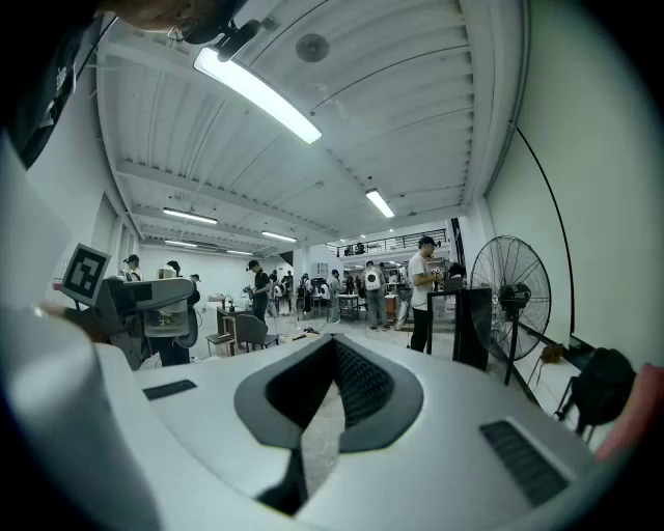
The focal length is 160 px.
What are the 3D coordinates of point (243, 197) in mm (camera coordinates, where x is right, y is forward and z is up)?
(-1821, 2707, 1220)

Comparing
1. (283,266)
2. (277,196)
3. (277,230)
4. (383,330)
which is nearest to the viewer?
(277,196)

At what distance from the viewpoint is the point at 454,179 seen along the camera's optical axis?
88.93 inches

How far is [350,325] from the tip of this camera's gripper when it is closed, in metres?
4.456

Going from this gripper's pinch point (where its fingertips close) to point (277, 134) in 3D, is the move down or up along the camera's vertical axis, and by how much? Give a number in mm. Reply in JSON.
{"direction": "up", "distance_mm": 1520}

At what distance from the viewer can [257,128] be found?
52.97 inches

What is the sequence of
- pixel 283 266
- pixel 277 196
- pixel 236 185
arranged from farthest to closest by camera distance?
pixel 283 266 → pixel 277 196 → pixel 236 185

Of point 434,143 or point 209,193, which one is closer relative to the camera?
point 434,143

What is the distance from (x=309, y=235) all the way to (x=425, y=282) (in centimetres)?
403.6

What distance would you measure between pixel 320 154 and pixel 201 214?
3503mm

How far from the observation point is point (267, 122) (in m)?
1.300

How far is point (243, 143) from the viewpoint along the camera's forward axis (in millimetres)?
1518

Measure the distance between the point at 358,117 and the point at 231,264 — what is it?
237.80 inches

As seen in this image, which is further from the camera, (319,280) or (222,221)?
(319,280)

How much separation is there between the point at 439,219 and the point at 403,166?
221.1 centimetres

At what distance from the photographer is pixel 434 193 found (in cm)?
277.9

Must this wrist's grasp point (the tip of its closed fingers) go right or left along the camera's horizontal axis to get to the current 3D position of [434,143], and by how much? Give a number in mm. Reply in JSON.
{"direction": "right", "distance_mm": 1298}

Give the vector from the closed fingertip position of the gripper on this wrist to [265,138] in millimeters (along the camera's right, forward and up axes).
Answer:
(-842, 1404, 1510)

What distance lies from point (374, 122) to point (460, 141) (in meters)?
1.210

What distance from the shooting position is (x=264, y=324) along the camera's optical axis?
184.3 centimetres

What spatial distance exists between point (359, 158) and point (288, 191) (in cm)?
144.1

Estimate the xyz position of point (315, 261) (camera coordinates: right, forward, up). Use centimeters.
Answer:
(-66.6, 523.5, -8.4)

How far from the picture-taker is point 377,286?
3.366m

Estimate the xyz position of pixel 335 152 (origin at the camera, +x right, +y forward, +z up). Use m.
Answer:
(-0.001, 1.865, 1.431)

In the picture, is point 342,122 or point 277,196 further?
point 277,196

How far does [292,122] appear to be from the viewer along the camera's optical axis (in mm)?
1038

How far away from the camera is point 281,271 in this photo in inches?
223.36
